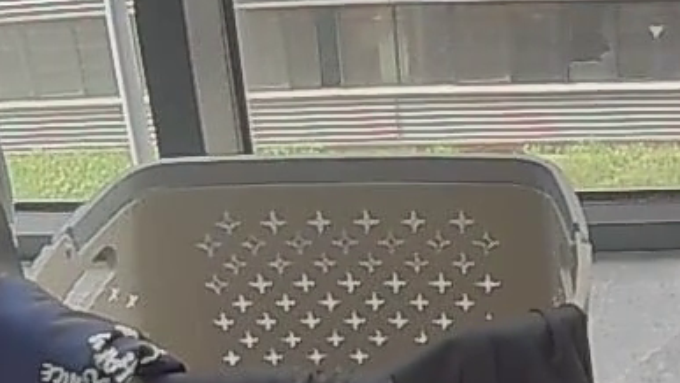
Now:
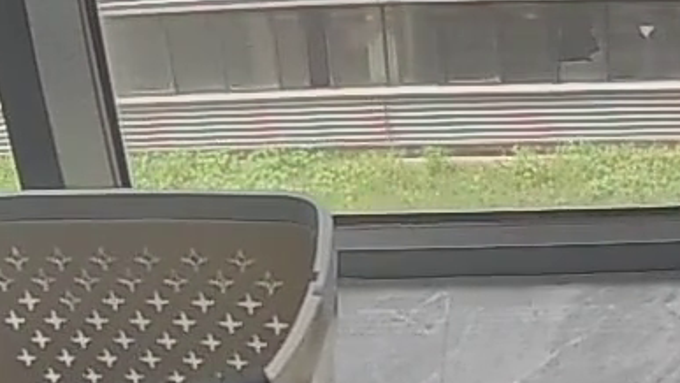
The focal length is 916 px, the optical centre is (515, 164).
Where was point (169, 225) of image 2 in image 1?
[386, 188]
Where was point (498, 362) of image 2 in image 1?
[637, 330]
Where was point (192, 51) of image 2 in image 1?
[326, 33]
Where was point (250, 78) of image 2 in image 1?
[382, 60]
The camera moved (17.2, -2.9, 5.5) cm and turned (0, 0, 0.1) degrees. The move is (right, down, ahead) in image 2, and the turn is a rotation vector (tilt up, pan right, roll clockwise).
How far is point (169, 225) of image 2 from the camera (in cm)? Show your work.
Match in image 1: (386, 188)
Lens distortion: too large to triangulate
Estimated depth: about 70.0 cm
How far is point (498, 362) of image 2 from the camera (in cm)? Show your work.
Match in image 1: (637, 330)
Lens distortion: small
With the camera's turn undone = (637, 330) rotated by (0, 0, -0.1) degrees = (637, 330)
Parallax in x = 637 - 498 = 139 px
Pixels from centre = 637 - 515 = 122 px
Depth = (focal length * move right - pixels from centre * move ahead) / parallax = (916 * 17.2 - 122 * 5.5) / 139 = (15755.2 - 671) / 139 = 15084.2 / 139 = 108.5 cm
